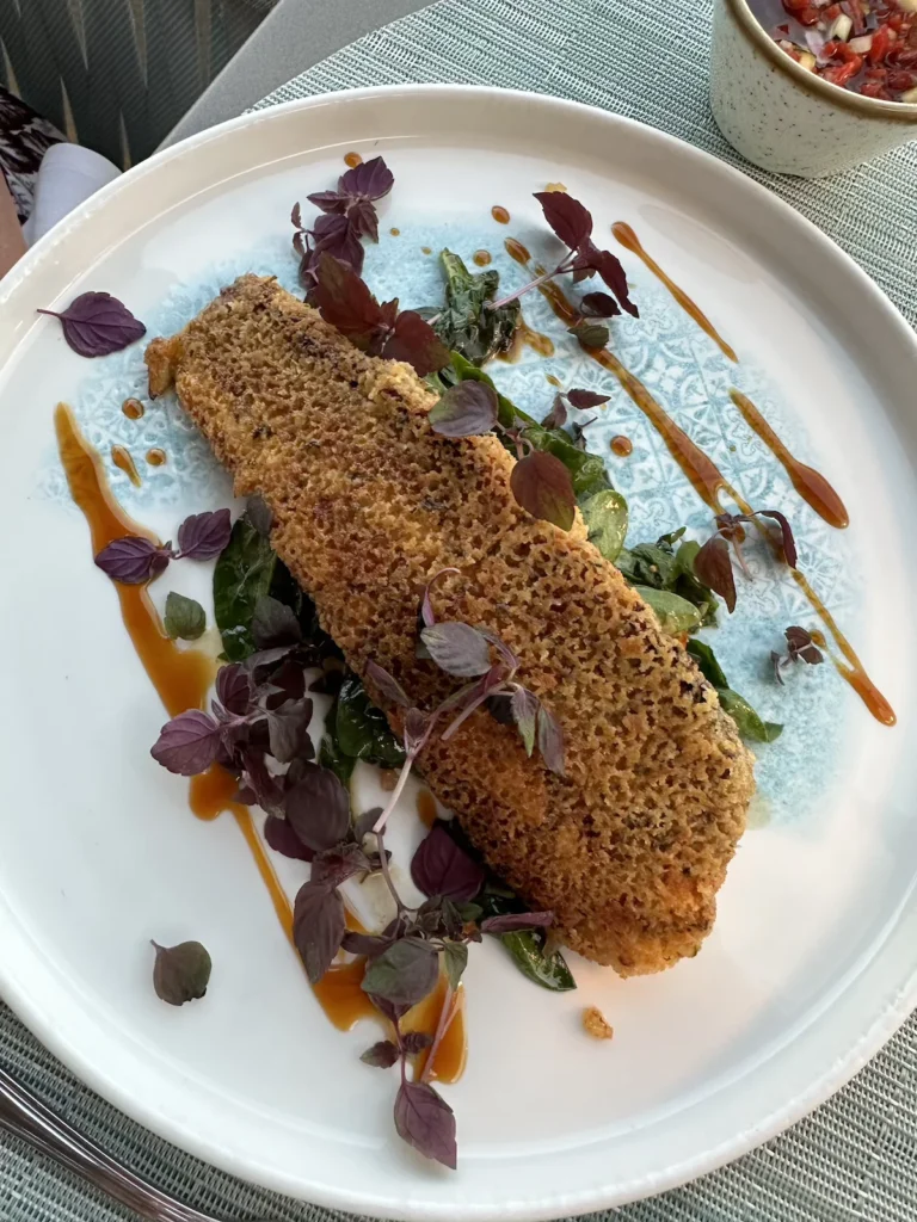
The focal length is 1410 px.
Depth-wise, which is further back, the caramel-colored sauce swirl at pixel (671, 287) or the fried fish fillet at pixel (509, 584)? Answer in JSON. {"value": "caramel-colored sauce swirl"}
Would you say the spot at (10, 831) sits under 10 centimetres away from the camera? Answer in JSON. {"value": false}
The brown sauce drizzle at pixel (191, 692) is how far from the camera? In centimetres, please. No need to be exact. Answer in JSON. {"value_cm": 34}
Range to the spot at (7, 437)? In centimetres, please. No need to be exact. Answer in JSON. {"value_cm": 35}
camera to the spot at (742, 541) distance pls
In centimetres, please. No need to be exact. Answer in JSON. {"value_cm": 37}
